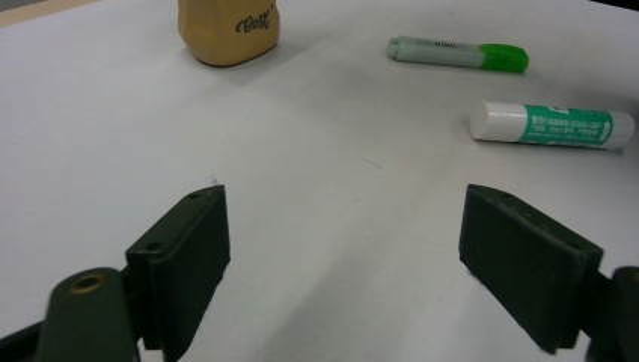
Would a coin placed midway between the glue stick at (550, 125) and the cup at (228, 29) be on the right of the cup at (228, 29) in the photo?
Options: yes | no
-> yes
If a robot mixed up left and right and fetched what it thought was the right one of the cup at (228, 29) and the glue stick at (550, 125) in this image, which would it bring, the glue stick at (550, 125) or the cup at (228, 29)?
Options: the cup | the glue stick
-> the cup
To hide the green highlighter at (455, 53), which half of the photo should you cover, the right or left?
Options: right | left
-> right
